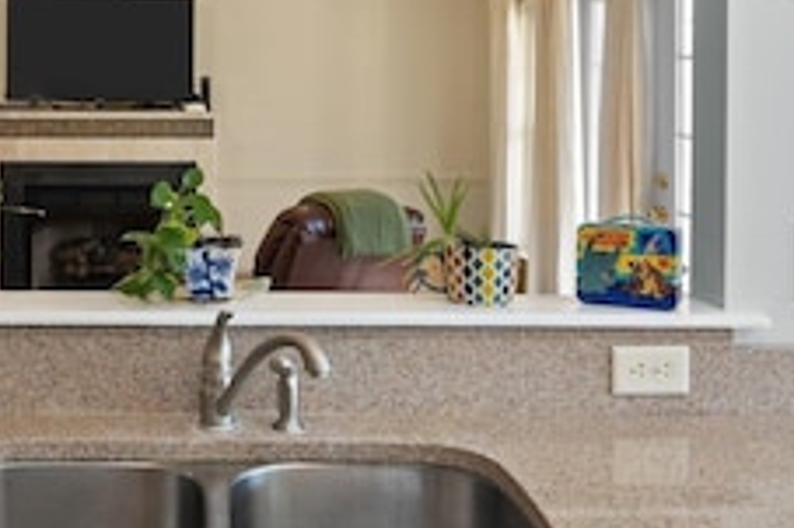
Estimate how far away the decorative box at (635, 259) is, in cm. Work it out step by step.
Edges: (575, 264), (682, 264)
Physical size ≈ 16.3 cm
Apparent size = 682 − 575 = 107 px
Focal length ≈ 1210 px
Distance = focal length × physical size / apparent size = 1210 × 16.3 / 107 = 184.3 cm
